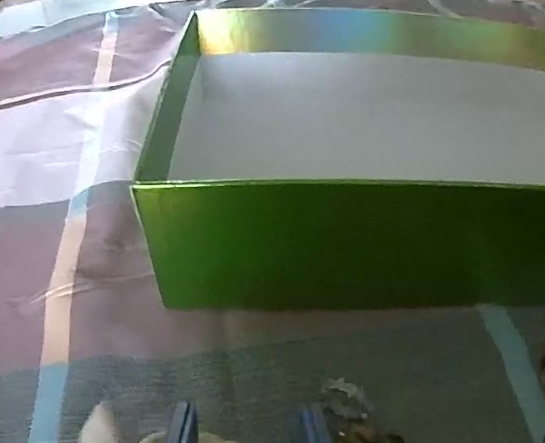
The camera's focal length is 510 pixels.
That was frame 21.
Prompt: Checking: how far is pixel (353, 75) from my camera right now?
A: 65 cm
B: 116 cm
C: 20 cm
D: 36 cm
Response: D

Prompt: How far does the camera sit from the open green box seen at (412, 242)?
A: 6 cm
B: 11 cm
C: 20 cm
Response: C

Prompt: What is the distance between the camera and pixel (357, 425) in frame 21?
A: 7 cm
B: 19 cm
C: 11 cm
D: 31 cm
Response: B

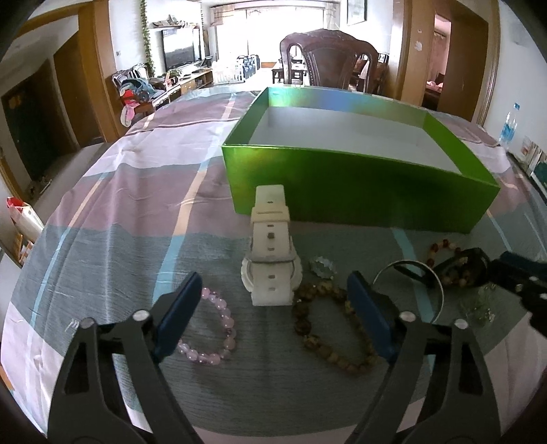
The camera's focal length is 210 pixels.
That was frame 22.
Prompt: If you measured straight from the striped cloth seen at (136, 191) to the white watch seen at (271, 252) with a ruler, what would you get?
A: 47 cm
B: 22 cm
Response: B

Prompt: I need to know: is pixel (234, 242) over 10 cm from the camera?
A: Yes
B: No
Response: A

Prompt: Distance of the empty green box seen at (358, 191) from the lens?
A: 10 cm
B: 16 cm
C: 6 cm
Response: B

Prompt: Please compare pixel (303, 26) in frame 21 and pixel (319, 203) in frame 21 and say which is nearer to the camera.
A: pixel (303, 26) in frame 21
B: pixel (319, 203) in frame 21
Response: B

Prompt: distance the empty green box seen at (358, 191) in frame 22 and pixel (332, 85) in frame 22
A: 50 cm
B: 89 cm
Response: B

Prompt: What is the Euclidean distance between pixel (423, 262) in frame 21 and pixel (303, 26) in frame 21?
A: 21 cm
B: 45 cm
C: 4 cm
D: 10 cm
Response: A

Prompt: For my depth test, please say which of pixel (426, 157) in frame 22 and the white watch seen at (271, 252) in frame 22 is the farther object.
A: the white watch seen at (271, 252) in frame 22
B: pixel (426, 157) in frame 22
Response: B

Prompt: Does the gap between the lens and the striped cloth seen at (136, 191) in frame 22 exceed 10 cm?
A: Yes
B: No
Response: A

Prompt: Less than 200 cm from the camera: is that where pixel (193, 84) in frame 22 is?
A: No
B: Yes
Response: A

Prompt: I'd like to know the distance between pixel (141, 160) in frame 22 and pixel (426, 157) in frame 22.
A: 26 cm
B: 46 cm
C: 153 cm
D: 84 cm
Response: B

